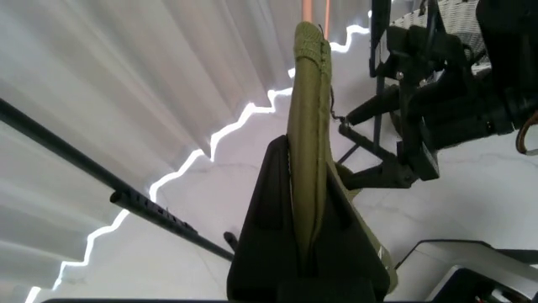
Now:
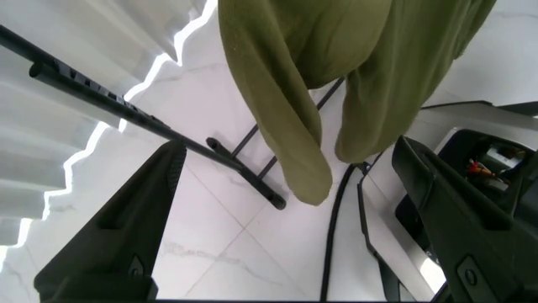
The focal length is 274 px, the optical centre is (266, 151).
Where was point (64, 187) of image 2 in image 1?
[82, 259]
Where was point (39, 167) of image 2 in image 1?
[66, 238]
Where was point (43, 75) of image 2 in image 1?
[121, 201]
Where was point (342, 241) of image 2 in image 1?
out of view
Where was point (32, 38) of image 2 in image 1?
[99, 133]
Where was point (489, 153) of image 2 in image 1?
[494, 294]
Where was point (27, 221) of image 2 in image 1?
[36, 290]
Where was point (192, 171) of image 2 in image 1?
[206, 261]
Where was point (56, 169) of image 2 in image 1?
[80, 241]
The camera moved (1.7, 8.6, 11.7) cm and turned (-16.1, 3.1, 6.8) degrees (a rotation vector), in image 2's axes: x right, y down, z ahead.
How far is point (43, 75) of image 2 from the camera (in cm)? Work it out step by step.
Same point in image 1: (121, 201)
Lens distortion: small
Corrected for the turn = (121, 201) rotated by (16.1, -3.1, -6.8) degrees = (107, 142)
Disparity in y = 142 - 75 = 67 px
Pixels from centre = 142 - 151 = -9 px
Depth = (focal length * move down - pixels from centre * move ahead) / disparity = (274 * 8.6 - (-9) * 11.7) / 67 = (2356.4 - (-105.3)) / 67 = 2461.7 / 67 = 36.7 cm
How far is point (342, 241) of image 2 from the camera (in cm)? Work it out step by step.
Same point in image 1: out of view, so can't triangulate
Depth: about 88.8 cm
